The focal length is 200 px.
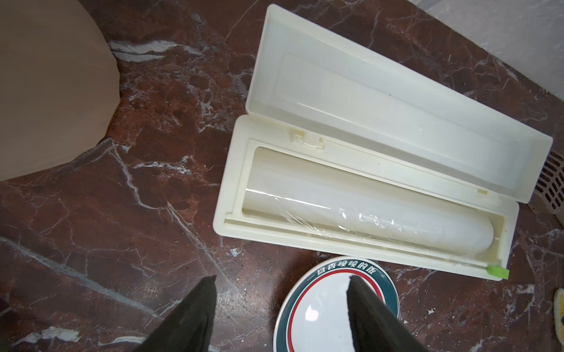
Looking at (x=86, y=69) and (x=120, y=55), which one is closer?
(x=86, y=69)

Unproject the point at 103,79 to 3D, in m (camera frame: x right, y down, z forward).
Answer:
(-0.150, -0.076, 0.166)

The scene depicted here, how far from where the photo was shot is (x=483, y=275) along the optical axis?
0.749 feet

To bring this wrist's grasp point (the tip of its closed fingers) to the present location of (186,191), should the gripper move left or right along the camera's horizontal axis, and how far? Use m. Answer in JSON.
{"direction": "left", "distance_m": 0.105}

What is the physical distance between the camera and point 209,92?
0.218 m

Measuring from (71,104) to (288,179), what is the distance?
158 millimetres

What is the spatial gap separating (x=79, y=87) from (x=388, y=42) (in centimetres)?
33.3

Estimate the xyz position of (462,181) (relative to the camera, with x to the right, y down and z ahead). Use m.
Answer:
(0.190, 0.007, 0.206)

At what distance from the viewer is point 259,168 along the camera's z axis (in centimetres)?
15.8

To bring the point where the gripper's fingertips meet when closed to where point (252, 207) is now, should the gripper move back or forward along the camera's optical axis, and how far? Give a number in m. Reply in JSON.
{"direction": "forward", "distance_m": 0.062}

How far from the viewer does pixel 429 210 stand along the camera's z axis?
0.693ft

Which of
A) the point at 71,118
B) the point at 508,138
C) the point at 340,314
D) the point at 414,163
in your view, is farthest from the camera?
the point at 340,314

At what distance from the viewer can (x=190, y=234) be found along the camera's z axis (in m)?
0.223

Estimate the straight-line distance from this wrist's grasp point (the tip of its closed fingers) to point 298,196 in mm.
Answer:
80

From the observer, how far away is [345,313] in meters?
0.274

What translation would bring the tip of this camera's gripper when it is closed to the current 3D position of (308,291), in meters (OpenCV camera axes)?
(0.036, 0.090, 0.159)

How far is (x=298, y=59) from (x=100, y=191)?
22.5cm

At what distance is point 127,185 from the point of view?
0.205 m

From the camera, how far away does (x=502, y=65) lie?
0.318m

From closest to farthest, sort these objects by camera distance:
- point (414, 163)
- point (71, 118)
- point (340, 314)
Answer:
point (71, 118)
point (414, 163)
point (340, 314)

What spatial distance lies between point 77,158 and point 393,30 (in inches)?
15.66

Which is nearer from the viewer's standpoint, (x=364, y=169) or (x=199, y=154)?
(x=364, y=169)

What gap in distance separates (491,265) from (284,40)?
0.321 metres

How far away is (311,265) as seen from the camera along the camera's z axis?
0.860ft

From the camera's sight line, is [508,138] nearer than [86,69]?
No

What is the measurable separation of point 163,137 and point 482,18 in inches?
18.02

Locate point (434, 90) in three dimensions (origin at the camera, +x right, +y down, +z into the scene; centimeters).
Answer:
(14.0, -7.3, 17.9)
